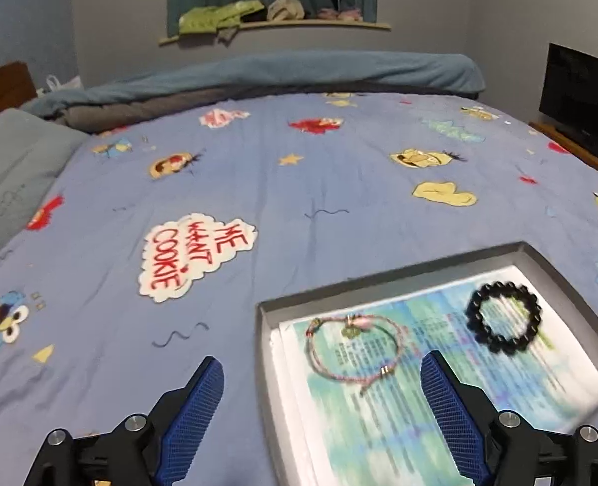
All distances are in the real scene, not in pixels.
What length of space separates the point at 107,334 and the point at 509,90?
2.25 meters

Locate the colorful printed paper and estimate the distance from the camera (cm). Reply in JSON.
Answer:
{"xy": [399, 424], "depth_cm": 18.0}

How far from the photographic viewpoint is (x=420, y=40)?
1868 mm

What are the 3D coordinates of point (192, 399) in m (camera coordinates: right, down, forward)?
(-0.034, 0.047, 0.082)

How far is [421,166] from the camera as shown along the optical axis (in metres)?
0.50

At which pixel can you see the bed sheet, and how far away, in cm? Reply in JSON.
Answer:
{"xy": [274, 189], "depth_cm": 45.9}

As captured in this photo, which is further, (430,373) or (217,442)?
(217,442)

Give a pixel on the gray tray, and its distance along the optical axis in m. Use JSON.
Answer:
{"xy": [264, 349], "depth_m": 0.228}

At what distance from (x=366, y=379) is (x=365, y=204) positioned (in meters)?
0.25

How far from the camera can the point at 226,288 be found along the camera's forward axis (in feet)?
1.00

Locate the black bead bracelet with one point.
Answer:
[503,317]

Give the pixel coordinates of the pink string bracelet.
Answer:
[354, 349]

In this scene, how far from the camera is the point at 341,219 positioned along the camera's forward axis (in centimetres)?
38.5

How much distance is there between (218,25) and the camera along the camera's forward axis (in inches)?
63.15

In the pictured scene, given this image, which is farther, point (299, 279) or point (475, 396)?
point (299, 279)

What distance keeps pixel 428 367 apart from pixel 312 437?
0.410 ft

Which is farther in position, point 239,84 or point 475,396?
point 239,84

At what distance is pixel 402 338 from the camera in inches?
9.42

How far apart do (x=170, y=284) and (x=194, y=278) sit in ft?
0.09

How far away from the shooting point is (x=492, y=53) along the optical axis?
1.53 metres

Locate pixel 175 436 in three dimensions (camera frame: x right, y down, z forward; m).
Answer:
(-0.035, 0.051, 0.066)

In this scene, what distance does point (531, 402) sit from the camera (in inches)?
6.56
